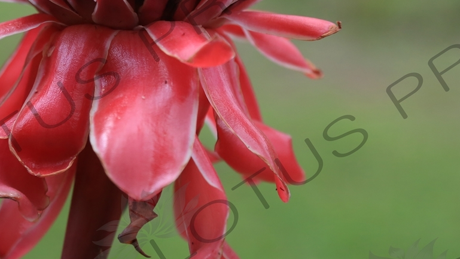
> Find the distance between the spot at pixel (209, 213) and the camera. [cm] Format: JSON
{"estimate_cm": 39.0}
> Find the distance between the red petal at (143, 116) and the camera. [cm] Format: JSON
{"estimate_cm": 36.7}
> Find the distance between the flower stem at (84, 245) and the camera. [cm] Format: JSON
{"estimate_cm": 39.8}
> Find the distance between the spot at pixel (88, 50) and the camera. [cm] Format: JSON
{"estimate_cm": 39.0}
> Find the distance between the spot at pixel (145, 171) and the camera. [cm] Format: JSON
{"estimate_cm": 35.4}
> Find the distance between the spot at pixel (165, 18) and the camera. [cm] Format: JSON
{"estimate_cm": 39.3}
